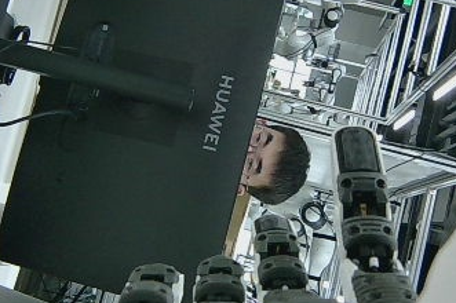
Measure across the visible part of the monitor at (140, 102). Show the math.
Real size ≈ 30.3 cm
Edges: (43, 77), (249, 131)
Apparent size = √((249 - 43)² + (131 - 77)²) = 213 px
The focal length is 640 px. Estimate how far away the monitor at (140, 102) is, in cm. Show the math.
Depth = focal length × real size / apparent size = 640 × 30.3 / 213 = 91.0 cm
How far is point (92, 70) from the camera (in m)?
0.794
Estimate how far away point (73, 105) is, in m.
0.879
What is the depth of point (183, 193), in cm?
83.1
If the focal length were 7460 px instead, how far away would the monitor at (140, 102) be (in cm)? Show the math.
Depth = focal length × real size / apparent size = 7460 × 30.3 / 213 = 1061.2 cm
